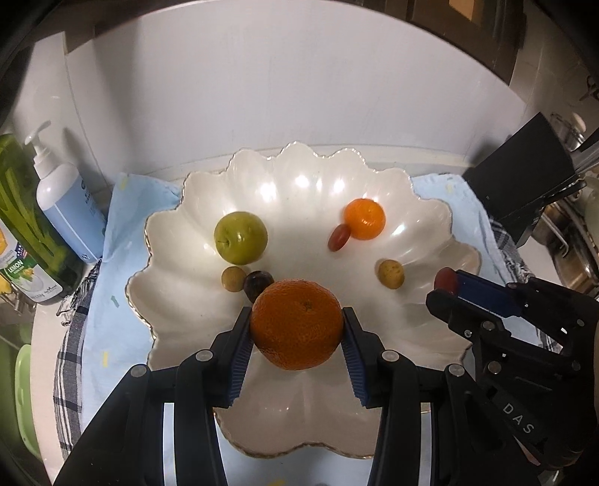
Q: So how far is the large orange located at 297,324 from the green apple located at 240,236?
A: approximately 113 millimeters
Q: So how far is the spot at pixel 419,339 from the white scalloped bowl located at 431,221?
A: approximately 118 millimeters
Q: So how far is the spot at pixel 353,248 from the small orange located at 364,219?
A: approximately 33 millimeters
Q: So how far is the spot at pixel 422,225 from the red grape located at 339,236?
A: approximately 90 millimeters
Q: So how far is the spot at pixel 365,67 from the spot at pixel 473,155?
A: approximately 320 millimeters
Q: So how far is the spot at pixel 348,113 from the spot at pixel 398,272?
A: approximately 191 millimeters
